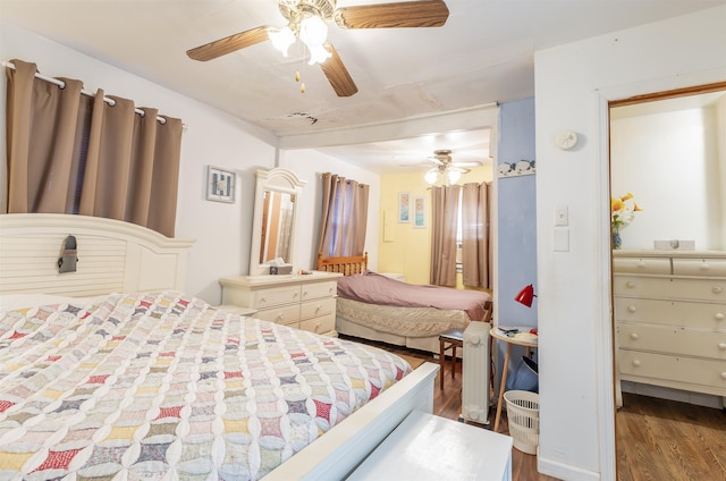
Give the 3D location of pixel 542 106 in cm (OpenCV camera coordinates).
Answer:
(107, -80, 191)

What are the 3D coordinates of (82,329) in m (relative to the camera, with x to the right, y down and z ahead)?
(-1.44, 0.46, 1.65)

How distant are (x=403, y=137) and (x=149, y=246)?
91.3 inches

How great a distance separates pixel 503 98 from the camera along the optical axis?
2.51 metres

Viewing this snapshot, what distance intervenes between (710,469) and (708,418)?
0.78 meters

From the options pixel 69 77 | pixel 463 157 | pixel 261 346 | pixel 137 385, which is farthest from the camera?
pixel 463 157

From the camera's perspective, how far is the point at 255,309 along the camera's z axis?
2.86 metres

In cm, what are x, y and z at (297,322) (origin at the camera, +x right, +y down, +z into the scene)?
(-67, 84, 328)

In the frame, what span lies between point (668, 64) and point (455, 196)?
140 inches

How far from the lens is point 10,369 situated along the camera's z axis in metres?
1.21

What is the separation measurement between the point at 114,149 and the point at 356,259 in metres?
3.39

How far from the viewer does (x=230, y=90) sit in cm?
259

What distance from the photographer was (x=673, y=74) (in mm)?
1620

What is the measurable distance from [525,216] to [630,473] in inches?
64.8

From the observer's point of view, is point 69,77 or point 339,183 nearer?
point 69,77

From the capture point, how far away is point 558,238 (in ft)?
6.04

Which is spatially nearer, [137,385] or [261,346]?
[137,385]

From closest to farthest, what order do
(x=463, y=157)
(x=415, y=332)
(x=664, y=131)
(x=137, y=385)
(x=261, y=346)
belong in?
(x=137, y=385) < (x=261, y=346) < (x=664, y=131) < (x=415, y=332) < (x=463, y=157)

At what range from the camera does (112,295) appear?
6.47ft

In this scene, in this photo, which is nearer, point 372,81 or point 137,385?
point 137,385

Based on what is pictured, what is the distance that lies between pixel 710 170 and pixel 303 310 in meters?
3.69

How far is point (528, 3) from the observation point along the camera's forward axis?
1544 mm

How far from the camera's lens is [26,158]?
6.07ft
